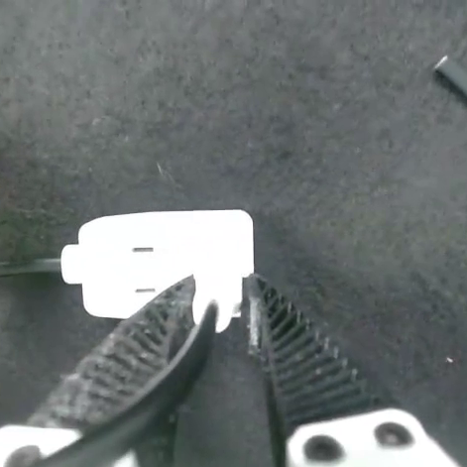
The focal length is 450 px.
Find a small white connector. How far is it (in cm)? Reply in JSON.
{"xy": [128, 257], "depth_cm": 13.3}
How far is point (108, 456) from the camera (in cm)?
7.3
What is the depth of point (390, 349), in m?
0.146
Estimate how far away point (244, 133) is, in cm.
13.8
